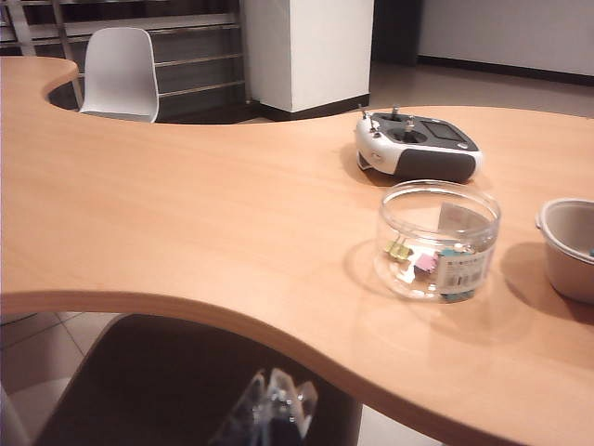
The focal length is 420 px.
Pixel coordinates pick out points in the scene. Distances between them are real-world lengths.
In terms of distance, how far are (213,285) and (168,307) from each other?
1.61 inches

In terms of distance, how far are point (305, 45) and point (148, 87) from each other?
165.0 cm

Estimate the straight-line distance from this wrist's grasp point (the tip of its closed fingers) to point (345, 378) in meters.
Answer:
0.212

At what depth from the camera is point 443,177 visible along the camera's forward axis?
1.757 feet

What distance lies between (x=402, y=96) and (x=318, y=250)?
3865 millimetres

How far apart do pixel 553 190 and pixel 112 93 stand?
1.892 m

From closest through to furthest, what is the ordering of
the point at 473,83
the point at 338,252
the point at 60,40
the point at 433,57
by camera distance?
the point at 338,252, the point at 60,40, the point at 473,83, the point at 433,57

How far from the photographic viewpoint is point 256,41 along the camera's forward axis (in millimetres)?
3351

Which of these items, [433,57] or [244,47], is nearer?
[244,47]

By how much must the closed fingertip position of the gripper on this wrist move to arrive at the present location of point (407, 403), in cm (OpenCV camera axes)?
(7.5, 7.6, 17.3)

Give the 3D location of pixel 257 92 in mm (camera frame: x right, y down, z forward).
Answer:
(-399, -1113, 3566)

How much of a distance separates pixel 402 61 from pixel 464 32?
2.614 ft

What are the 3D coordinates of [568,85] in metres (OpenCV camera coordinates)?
(2.665, -1.406, 4.273)

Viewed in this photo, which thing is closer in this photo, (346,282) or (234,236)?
(346,282)

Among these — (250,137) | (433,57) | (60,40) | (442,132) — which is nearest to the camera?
(442,132)

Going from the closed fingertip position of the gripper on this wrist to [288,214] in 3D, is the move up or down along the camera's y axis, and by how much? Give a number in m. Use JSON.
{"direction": "up", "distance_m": 0.049}

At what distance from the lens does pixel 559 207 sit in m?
0.389

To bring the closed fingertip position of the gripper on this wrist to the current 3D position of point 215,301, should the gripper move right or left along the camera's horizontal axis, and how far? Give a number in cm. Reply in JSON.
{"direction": "left", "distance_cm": 6.4}

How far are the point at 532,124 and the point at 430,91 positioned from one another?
3.599m

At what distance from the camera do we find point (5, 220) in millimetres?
464

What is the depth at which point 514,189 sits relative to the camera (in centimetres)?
53.7

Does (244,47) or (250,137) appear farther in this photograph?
(244,47)

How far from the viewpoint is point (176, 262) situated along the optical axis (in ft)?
1.294

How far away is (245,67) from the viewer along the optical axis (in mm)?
3522

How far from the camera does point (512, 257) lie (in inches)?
15.85

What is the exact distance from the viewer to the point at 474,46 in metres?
4.714

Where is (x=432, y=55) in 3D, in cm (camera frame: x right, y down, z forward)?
(153.1, -201.6, 505.6)
